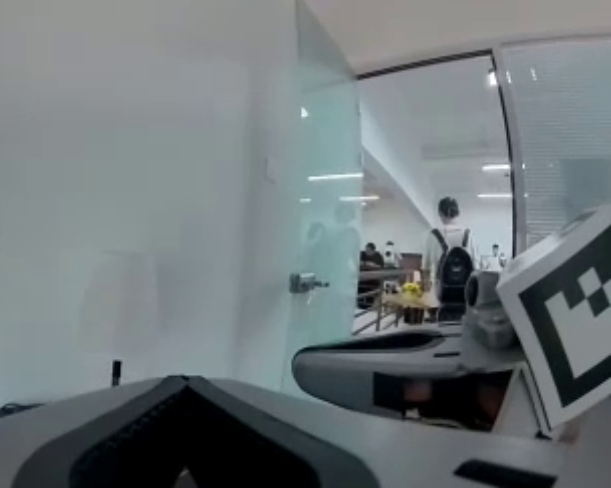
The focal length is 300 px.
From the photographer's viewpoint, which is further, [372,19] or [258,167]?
[372,19]

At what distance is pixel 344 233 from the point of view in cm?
170.6

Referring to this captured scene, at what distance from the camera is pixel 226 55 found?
95.1 centimetres

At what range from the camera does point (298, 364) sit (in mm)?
199

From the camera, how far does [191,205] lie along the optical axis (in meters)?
0.84

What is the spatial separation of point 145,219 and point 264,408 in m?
0.74

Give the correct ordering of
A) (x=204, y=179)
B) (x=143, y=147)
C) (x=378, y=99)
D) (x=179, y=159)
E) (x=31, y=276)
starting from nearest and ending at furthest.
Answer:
(x=31, y=276) → (x=143, y=147) → (x=179, y=159) → (x=204, y=179) → (x=378, y=99)

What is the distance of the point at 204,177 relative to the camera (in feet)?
2.90

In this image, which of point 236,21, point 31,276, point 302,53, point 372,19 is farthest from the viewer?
point 372,19

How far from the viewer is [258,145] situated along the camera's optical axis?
44.44 inches

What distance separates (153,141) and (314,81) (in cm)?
97.4

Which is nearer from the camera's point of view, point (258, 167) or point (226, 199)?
point (226, 199)

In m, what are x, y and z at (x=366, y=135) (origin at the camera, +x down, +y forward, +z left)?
(-0.962, 2.806, -0.588)

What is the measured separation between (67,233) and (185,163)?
0.41 m

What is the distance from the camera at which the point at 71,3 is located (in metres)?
0.45

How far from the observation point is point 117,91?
1.955 feet

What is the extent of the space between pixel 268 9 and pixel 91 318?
1.45 metres

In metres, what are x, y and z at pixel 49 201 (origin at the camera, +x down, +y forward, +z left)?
(-0.087, 0.470, 0.519)

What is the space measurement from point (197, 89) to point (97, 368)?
2.848 feet

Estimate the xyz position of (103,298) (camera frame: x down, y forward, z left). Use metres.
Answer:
(0.093, 0.403, 0.309)

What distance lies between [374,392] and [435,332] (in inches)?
2.49

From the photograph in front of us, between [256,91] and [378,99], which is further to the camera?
[378,99]

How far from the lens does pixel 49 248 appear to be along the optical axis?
0.48 m
